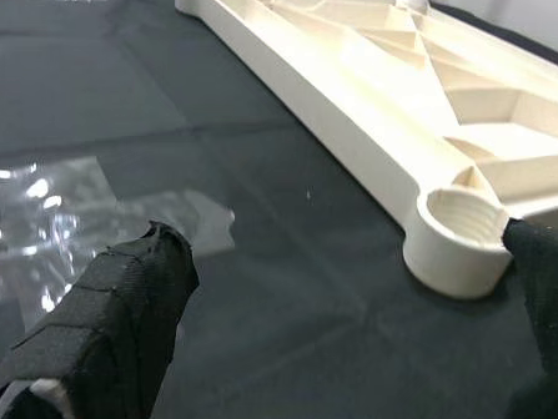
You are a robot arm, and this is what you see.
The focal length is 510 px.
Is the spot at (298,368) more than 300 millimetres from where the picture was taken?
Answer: No.
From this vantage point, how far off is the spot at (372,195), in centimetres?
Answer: Around 33.6 centimetres.
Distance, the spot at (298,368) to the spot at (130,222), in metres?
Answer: Roughly 0.127 metres in a straight line.
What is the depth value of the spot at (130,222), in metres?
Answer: It's 0.286 metres away.
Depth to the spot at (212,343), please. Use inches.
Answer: Somewhere near 8.8 inches.
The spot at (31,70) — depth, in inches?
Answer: Around 16.7 inches.
